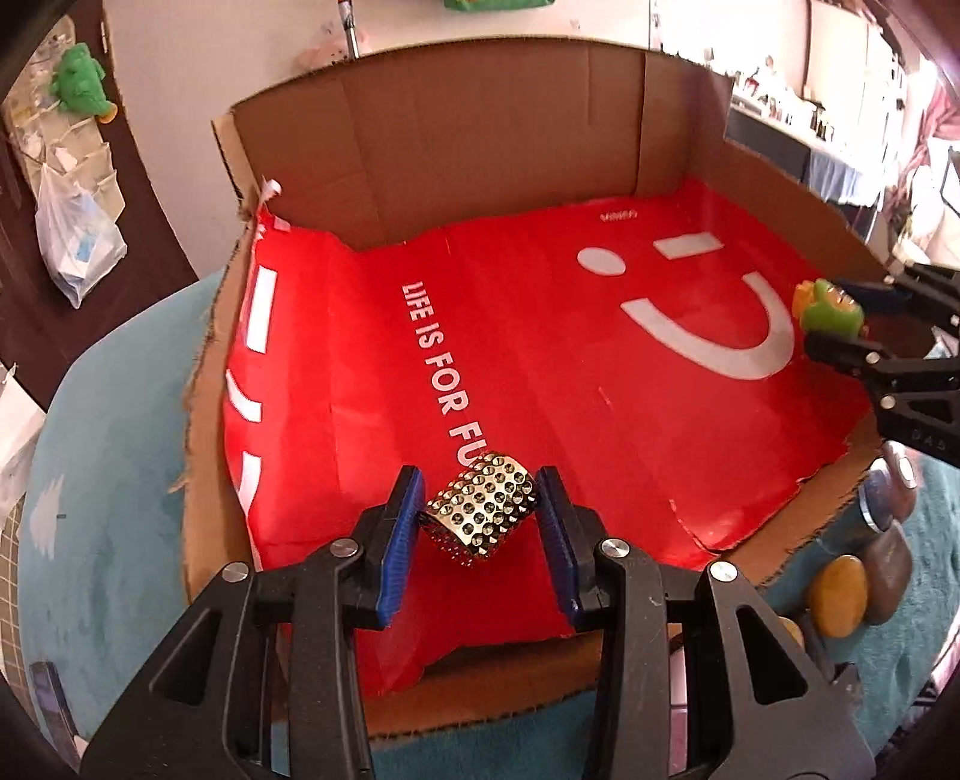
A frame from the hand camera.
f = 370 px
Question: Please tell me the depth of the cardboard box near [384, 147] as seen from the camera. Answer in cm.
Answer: About 19.1 centimetres from the camera.

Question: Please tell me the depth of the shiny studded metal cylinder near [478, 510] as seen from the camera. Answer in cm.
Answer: About 9.9 centimetres from the camera.

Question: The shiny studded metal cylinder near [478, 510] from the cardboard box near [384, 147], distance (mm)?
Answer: Around 211 millimetres, point to point.

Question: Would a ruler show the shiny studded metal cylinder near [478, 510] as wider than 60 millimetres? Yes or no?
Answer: No

